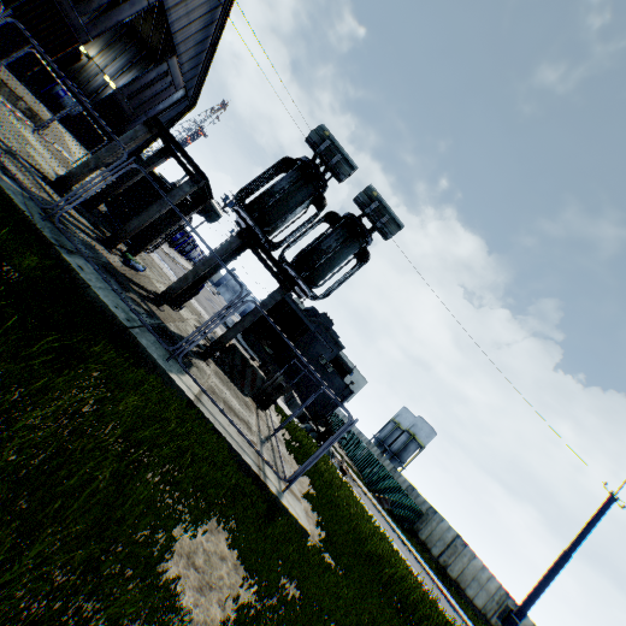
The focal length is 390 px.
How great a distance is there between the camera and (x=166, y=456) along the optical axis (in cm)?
513

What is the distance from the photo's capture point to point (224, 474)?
6.48 m

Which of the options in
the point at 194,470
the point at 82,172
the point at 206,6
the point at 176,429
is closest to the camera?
the point at 194,470

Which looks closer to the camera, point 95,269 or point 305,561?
point 305,561

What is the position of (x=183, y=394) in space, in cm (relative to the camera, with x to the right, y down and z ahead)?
(-250, 153, 768)

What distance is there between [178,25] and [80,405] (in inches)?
1338

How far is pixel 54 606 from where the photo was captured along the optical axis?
7.67ft

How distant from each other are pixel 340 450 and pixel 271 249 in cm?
3143

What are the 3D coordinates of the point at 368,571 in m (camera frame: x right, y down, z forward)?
(1.31, 5.91, 9.37)

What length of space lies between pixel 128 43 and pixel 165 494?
4754cm

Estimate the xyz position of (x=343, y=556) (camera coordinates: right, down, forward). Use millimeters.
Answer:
(666, 5153, 8647)

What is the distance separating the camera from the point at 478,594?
115 ft

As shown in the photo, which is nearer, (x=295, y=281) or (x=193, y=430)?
(x=193, y=430)

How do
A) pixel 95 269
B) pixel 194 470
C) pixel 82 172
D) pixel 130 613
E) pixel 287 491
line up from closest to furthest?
pixel 130 613 < pixel 194 470 < pixel 95 269 < pixel 287 491 < pixel 82 172

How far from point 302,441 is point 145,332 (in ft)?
33.2

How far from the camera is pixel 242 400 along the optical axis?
1258 cm

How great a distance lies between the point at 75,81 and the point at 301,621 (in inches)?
1946

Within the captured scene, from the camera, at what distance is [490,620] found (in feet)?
115

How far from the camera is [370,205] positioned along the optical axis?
39.1ft

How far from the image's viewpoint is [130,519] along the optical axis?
11.7 feet

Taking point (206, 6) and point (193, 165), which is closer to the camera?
point (193, 165)

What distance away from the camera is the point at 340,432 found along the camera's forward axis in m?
8.90

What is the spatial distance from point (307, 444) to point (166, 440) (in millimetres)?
12743
